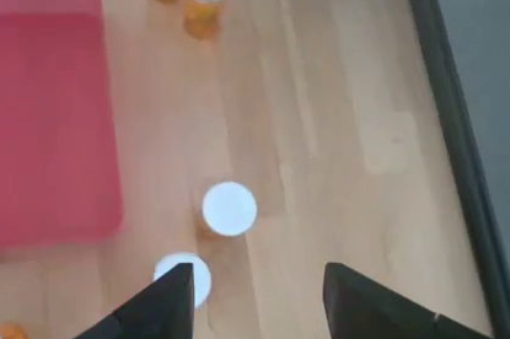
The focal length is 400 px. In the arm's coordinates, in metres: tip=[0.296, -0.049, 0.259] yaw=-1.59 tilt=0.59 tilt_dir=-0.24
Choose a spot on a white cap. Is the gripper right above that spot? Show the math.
White cap: at (229, 200)
Spot straight below the gripper: (181, 300)
Gap right in the image ~ 0.031 m
Gap up in the image ~ 0.080 m
Image right, in the arm's axes = (cos(yaw), sin(yaw)) = (cos(-1.59), sin(-1.59)) = (-0.019, -1.000)
Image up, in the arm's axes = (-sin(yaw), cos(yaw)) = (1.000, -0.019)
Move = gap right * image right + gap up * image up = 0.031 * (-0.019, -1.000) + 0.080 * (1.000, -0.019) = (0.079, -0.033) m
Target = tip + move = (0.296, -0.049) + (0.079, -0.033) = (0.375, -0.082) m
Length of the move = sqrt(0.079**2 + (-0.033)**2) = 0.086 m
Lined up (within 0.02 m)? 0.086 >= 0.02, so no
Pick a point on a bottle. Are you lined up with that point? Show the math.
Bottle: at (196, 23)
Spot straight below the gripper: (181, 300)
Gap right in the image ~ 0.005 m
Gap up in the image ~ 0.274 m
Image right, in the arm's axes = (cos(yaw), sin(yaw)) = (cos(-1.59), sin(-1.59)) = (-0.019, -1.000)
Image up, in the arm's axes = (-sin(yaw), cos(yaw)) = (1.000, -0.019)
Move = gap right * image right + gap up * image up = 0.005 * (-0.019, -1.000) + 0.274 * (1.000, -0.019) = (0.274, -0.010) m
Target = tip + move = (0.296, -0.049) + (0.274, -0.010) = (0.570, -0.059) m
Length of the move = sqrt(0.274**2 + (-0.010)**2) = 0.274 m
Lined up (within 0.02 m)? 0.274 >= 0.02, so no
